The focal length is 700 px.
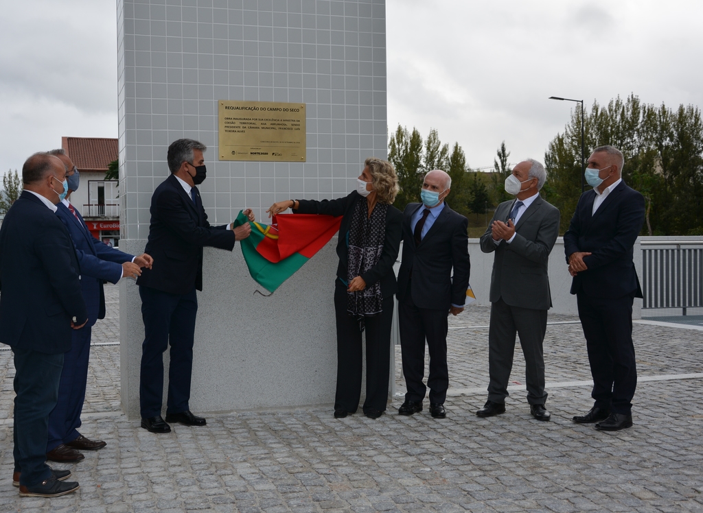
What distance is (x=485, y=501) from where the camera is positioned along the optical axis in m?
4.08

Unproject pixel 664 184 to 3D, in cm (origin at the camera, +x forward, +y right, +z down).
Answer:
(4650, 2068, -474)

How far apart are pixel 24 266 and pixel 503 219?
3998mm

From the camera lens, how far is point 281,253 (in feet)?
20.6

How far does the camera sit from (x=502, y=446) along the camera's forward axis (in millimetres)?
5219

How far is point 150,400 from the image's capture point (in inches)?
226

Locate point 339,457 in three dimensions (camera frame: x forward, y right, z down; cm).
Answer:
(496, -8, 142)

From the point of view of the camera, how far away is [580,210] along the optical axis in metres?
6.16

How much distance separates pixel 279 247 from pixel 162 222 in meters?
1.06

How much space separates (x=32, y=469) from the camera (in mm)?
4164

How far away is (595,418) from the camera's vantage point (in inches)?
233

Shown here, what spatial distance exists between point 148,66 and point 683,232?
45.1 meters

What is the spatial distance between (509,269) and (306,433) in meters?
2.24

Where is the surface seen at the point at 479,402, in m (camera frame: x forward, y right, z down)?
(6.77, 1.23, 1.40)

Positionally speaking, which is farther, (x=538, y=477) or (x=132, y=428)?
(x=132, y=428)

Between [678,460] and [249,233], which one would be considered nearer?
[678,460]

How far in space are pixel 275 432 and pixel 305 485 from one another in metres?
1.38

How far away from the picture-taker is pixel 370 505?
4012mm

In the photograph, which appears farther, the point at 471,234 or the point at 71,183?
the point at 471,234

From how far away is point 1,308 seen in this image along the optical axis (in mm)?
4160

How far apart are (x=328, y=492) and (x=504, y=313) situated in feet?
8.90

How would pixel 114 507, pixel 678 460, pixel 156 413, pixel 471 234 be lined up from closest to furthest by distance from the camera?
pixel 114 507 < pixel 678 460 < pixel 156 413 < pixel 471 234

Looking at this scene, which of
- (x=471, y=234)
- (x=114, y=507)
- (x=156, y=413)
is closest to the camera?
(x=114, y=507)
